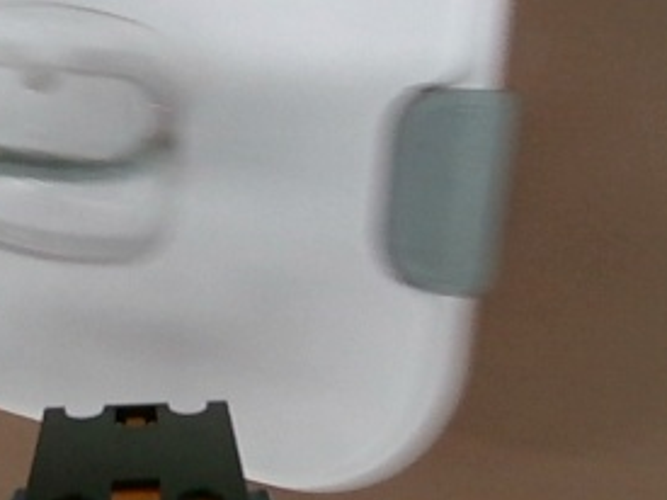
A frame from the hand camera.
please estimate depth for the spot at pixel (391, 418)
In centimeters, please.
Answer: It's 32.5 centimeters away.
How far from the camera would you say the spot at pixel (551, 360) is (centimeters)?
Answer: Around 46.1 centimeters.
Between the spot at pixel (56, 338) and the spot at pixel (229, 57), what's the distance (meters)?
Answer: My estimate is 0.134 meters.
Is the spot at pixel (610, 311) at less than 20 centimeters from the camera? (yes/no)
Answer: no
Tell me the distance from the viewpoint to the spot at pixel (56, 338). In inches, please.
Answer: It's roughly 14.3 inches from the lens.
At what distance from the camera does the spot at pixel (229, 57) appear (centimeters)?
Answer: About 31.6 centimeters.
